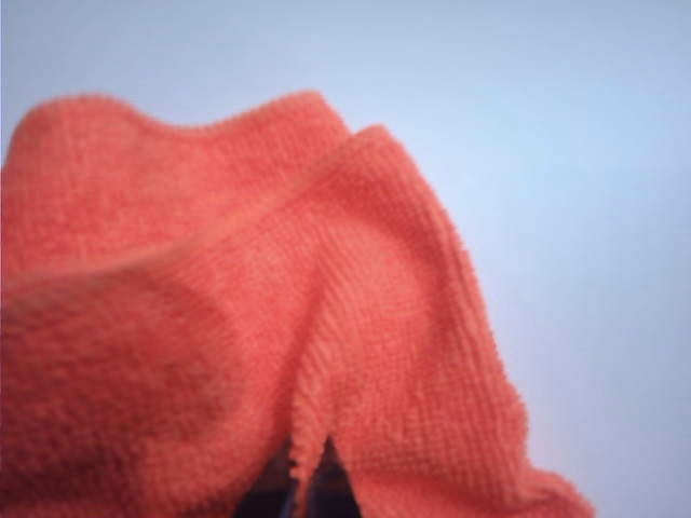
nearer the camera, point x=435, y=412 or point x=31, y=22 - point x=435, y=412
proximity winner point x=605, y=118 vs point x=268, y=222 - point x=268, y=222
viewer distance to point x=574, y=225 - 152 mm
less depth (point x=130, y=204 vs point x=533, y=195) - point x=130, y=204
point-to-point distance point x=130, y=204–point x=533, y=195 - 116 mm
